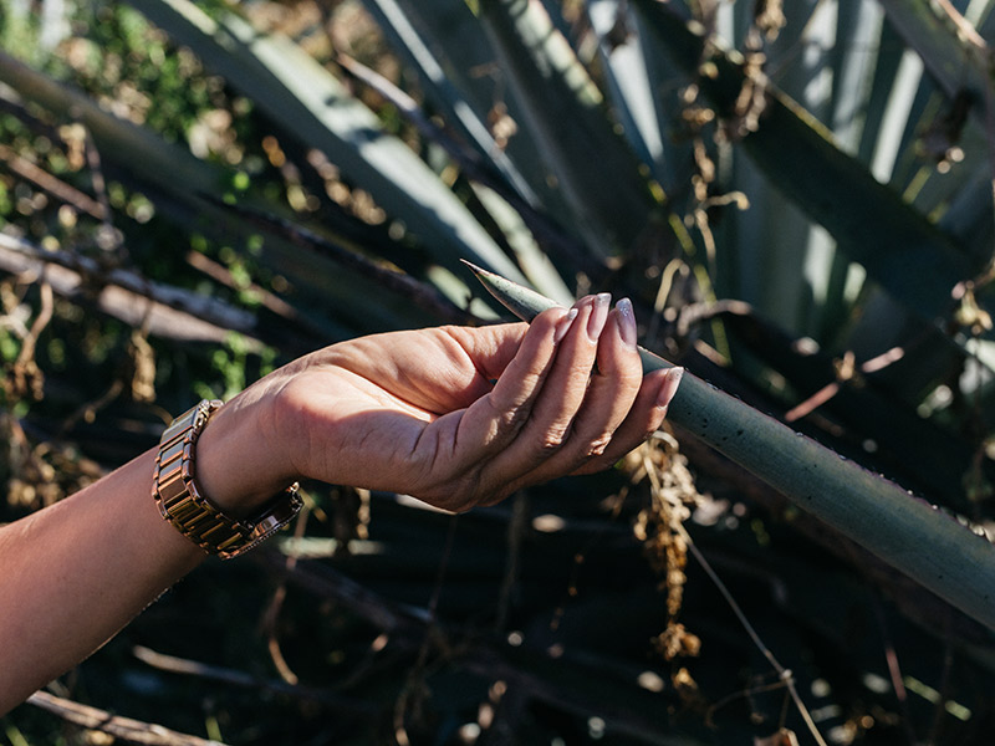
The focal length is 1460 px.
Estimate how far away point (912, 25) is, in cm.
64.3
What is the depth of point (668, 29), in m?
0.703
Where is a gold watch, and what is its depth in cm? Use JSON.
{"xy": [199, 506], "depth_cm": 50.6}
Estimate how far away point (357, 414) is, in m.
0.468
